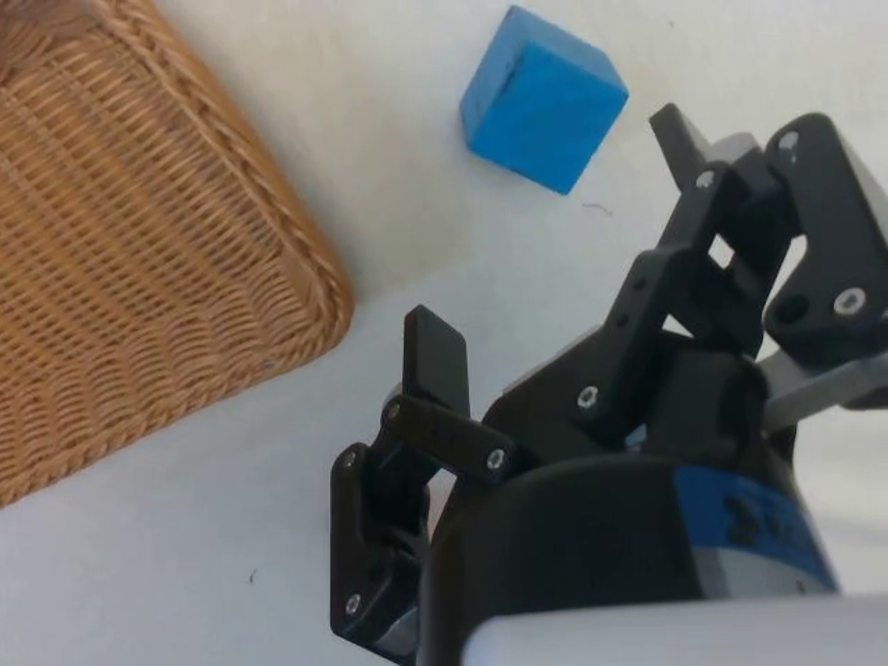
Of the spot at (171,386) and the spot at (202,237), the spot at (171,386) is higher.
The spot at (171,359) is 3.9 cm above the tabletop.
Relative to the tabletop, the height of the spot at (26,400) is 2.2 cm.
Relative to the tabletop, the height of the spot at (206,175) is 1.5 cm.
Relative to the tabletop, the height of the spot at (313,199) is 0.0 cm.
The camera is 37.4 cm above the tabletop.
